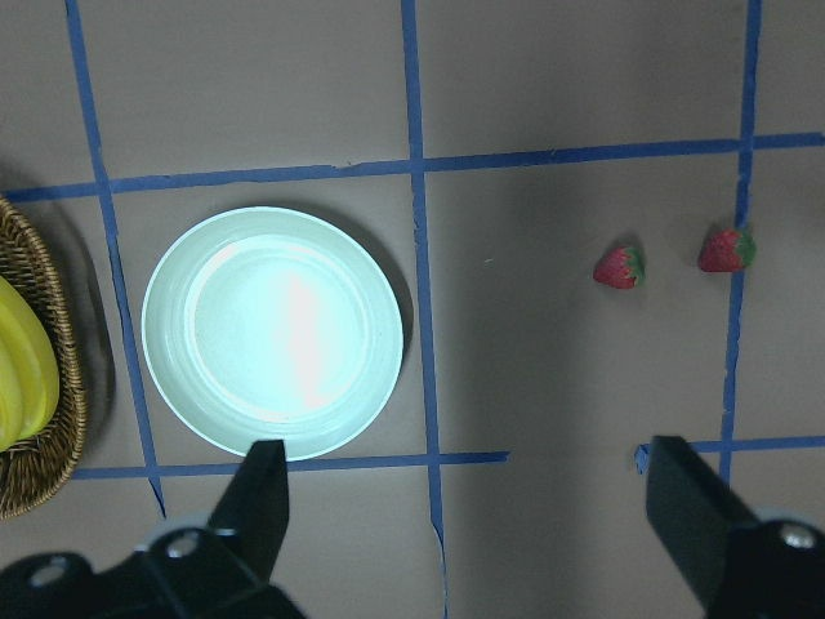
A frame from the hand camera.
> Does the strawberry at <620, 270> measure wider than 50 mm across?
no
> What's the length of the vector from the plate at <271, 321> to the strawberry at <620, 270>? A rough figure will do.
263 mm
